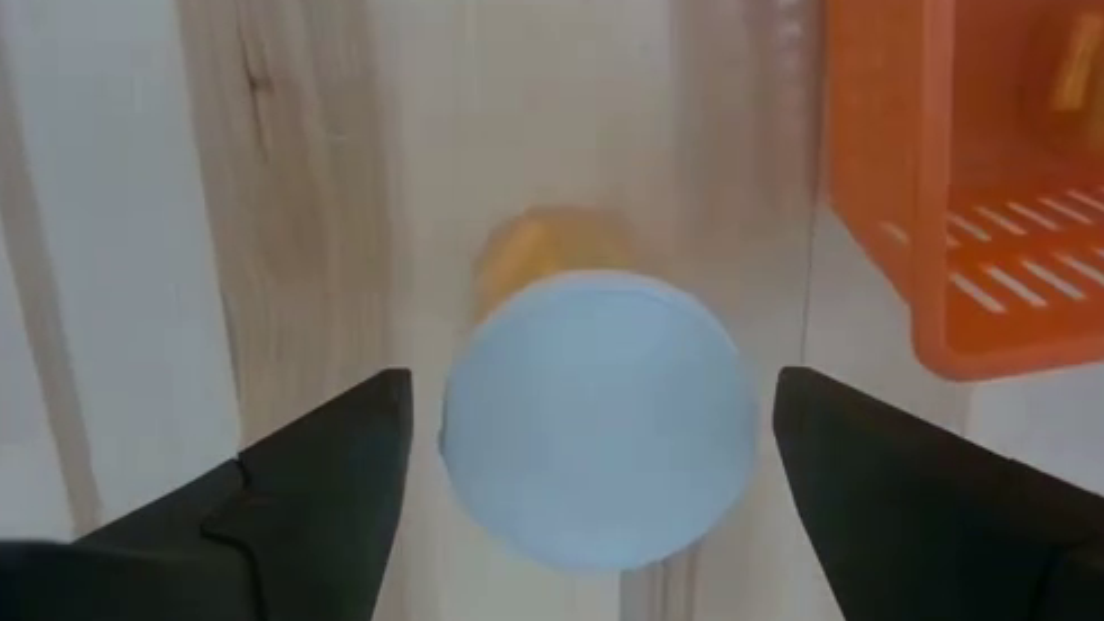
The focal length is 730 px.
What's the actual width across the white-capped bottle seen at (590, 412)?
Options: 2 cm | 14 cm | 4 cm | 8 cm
4 cm
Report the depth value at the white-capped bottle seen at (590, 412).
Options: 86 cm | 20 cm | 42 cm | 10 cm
10 cm
